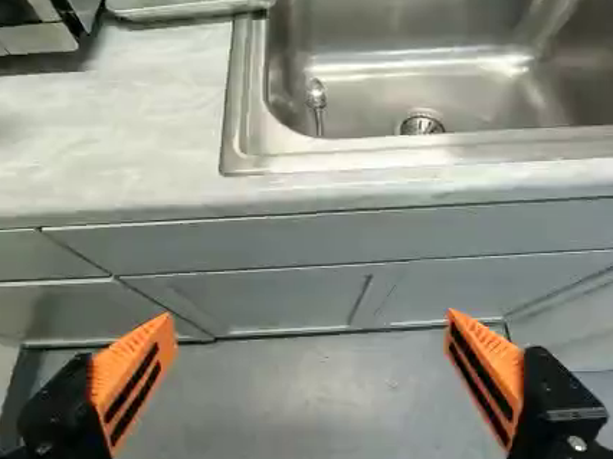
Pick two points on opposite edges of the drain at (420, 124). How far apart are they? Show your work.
True size ≈ 7.1 cm
Edges: (400, 124), (442, 124)
Apparent size = 442 − 400 = 42 px
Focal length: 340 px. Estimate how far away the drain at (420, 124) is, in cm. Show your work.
Depth = focal length × true size / apparent size = 340 × 7.1 / 42 = 57.5 cm
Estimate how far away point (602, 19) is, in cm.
50.4
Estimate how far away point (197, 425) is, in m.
0.921
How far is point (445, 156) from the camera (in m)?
0.365
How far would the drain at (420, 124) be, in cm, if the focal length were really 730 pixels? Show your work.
Depth = focal length × true size / apparent size = 730 × 7.1 / 42 = 123.4 cm
